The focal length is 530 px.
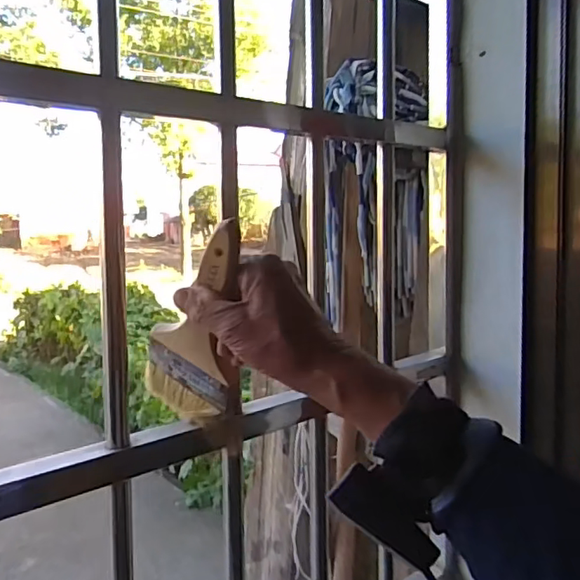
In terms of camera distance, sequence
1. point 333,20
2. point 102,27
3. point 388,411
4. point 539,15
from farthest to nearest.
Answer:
point 333,20, point 539,15, point 102,27, point 388,411

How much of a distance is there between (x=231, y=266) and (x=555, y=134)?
0.390 m

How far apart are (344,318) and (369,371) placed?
0.551 metres

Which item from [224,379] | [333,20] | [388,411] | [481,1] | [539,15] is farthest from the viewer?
[333,20]

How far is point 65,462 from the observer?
1.325 feet

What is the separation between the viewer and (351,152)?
2.657 feet

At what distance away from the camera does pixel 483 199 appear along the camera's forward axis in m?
0.650

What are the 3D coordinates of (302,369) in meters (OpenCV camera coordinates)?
(0.008, 0.054, 0.369)

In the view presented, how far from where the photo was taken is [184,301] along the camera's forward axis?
41.0cm

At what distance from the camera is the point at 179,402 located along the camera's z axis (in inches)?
19.69

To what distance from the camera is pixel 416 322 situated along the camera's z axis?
82.6 centimetres

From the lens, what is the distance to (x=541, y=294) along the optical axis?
595 mm

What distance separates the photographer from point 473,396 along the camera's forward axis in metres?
0.685

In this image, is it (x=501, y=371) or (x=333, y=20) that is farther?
(x=333, y=20)

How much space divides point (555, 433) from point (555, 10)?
1.465 feet

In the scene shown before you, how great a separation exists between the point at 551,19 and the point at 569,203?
0.192 metres

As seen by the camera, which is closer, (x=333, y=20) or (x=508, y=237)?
(x=508, y=237)

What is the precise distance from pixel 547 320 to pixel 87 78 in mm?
514

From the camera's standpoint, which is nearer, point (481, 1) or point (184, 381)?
point (184, 381)

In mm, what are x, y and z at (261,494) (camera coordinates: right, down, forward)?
(-64, 443, 1208)

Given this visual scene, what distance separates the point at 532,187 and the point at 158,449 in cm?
46.3

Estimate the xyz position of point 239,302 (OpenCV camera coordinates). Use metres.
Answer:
(-0.037, 0.009, 0.394)

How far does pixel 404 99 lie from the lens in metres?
0.775
